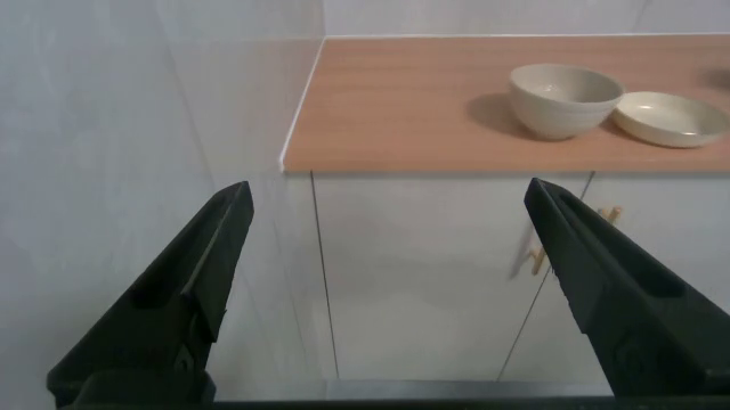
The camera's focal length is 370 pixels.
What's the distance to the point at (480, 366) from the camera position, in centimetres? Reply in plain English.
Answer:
The depth of the point at (480, 366) is 79.3cm.
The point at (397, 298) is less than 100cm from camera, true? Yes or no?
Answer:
Yes.
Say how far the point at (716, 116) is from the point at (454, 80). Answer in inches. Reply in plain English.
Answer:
In the real scene, the point at (716, 116) and the point at (454, 80) are separated by 15.2in, point to point.
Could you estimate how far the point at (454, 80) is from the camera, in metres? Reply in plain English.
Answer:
Relative to the camera, the point at (454, 80) sits at a depth of 0.670m.
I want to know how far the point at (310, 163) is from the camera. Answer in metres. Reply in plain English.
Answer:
In this image, the depth of the point at (310, 163) is roughly 0.460m.
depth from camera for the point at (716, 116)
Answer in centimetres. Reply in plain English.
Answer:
Measured from the camera, the point at (716, 116) is 53.3cm away.
